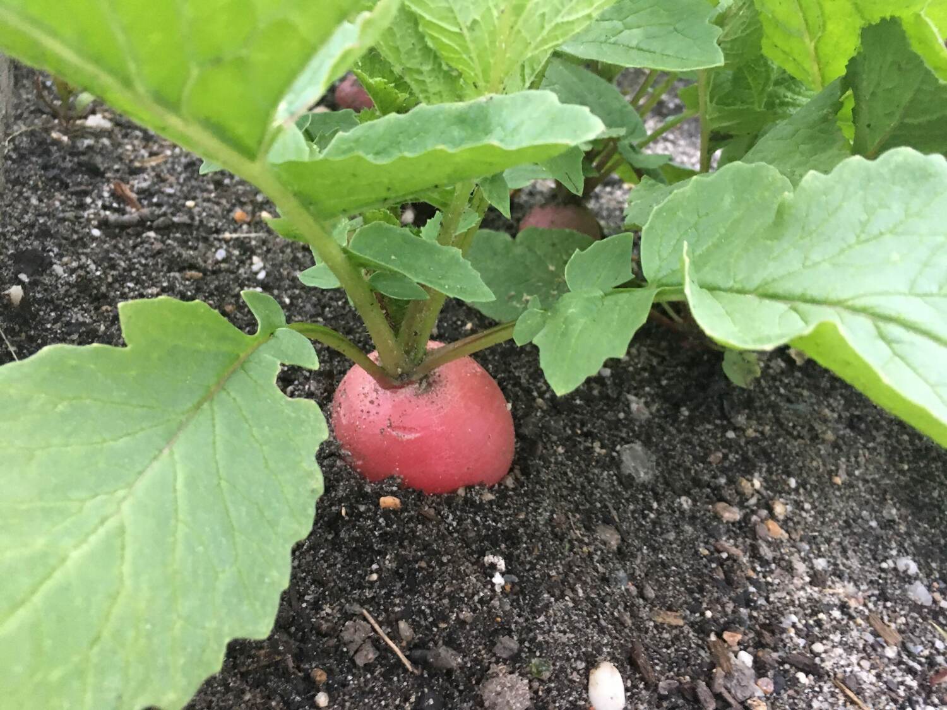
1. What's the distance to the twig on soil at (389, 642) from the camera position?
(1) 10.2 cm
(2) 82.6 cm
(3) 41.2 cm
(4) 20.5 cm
4
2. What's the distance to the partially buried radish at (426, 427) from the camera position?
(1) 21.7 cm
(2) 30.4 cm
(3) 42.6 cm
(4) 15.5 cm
1
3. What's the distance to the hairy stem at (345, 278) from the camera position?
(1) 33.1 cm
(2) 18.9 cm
2
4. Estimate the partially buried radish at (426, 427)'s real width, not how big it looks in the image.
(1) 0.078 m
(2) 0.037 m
2
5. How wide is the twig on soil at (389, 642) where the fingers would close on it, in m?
0.001 m
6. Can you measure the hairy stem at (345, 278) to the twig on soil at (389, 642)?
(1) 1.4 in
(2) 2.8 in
2
